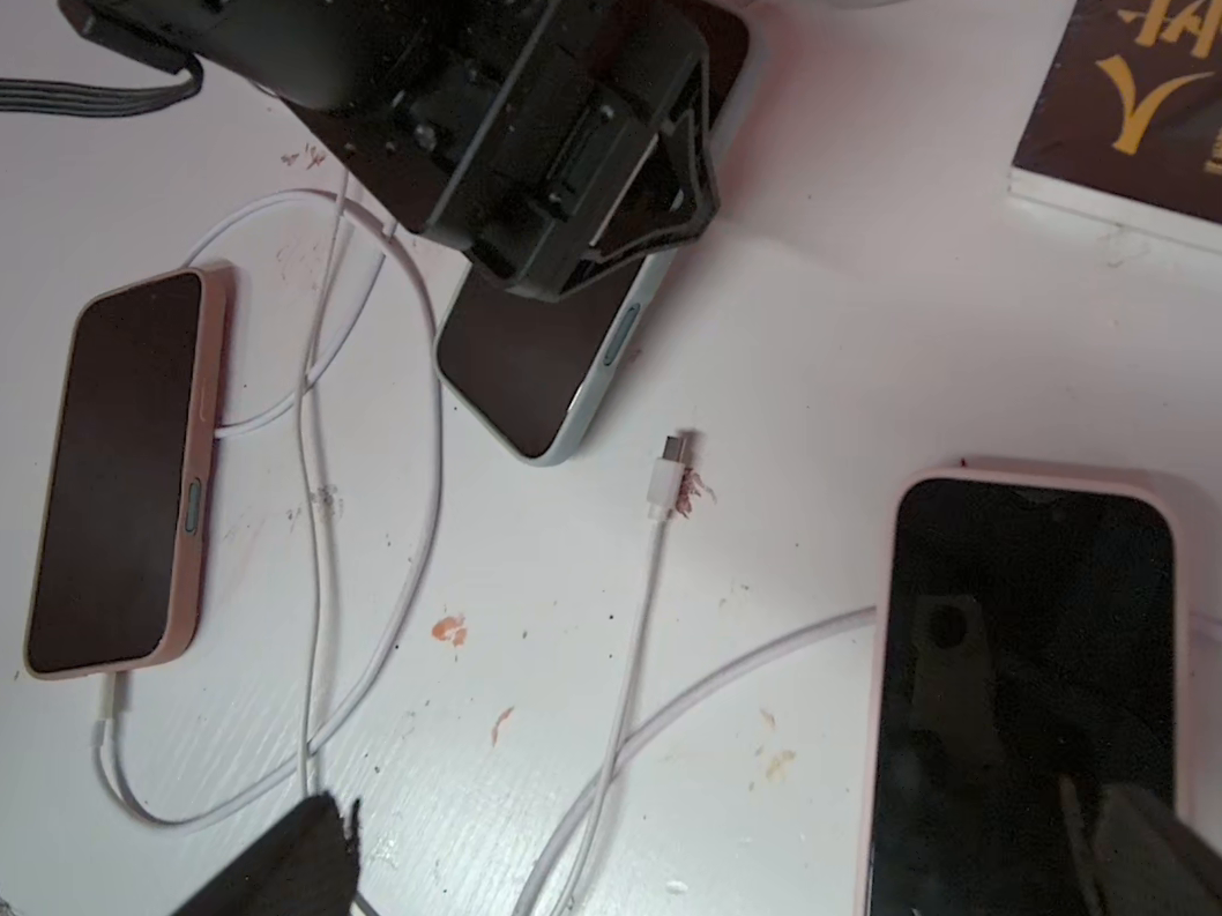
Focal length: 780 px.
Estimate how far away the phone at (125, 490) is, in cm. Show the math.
True size ~ 14.8 cm
Endpoints: (107, 670), (147, 280)
Size in pixels = sqrt((147 - 107)**2 + (670 - 280)**2) = 392 px
Depth = focal length * true size / size in pixels = 780 * 14.8 / 392 = 29.4 cm
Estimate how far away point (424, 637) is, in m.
0.264
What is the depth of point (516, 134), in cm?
16.2
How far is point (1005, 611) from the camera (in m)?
0.205
